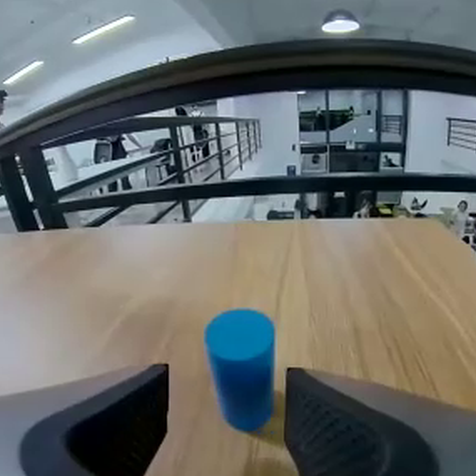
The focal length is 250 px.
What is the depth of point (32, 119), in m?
0.48
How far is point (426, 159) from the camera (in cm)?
545.0
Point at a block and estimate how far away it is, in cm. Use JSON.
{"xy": [243, 369], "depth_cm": 9.5}
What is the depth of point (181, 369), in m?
0.16
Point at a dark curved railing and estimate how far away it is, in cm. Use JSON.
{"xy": [400, 62], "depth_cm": 29.9}
